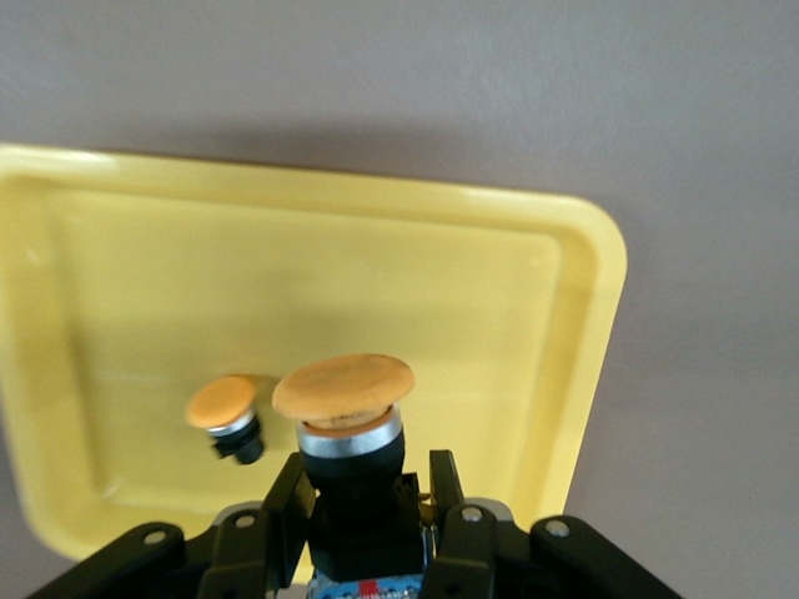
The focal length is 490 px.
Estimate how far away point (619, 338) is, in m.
0.276
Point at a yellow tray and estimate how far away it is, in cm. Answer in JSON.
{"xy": [437, 287], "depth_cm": 27.1}
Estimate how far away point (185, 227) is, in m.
0.266
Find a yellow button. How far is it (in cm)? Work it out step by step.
Position in the image: (343, 389)
Edge pixels: (275, 407), (414, 376)
Span in the image = √((414 - 275)² + (407 - 376)²) = 142 px
Actual span ≈ 3.9 cm
Depth = focal length · actual span / span in the image = 490 · 3.9 / 142 = 13.5 cm
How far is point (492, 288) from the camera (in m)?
0.270
